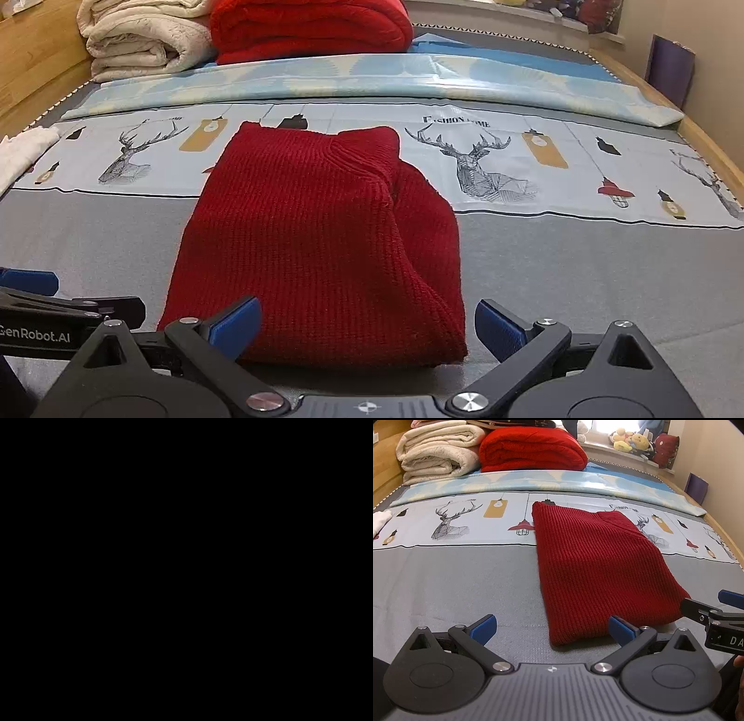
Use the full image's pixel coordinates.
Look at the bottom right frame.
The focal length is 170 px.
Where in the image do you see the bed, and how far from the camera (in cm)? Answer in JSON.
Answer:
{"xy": [442, 582], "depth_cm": 30.3}

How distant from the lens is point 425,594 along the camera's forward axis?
0.914 ft

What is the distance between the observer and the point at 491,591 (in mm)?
303

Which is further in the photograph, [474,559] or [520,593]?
[474,559]

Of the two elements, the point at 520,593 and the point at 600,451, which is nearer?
the point at 520,593

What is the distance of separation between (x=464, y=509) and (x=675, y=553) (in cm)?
69.9

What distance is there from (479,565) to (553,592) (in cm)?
18.5

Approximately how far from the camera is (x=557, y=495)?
60.6 centimetres

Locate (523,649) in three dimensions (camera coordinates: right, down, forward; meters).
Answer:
(-0.045, 0.112, 0.240)

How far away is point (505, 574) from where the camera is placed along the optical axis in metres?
0.33

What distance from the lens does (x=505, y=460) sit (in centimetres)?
73.4

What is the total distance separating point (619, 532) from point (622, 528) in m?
0.02

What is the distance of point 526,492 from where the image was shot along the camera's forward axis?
0.60m

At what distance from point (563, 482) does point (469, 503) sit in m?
0.40

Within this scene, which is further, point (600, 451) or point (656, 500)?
point (600, 451)

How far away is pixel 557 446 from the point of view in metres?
0.68

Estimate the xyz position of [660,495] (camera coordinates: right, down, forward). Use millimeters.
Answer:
(641, -479, 807)

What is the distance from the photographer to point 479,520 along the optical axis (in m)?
0.45
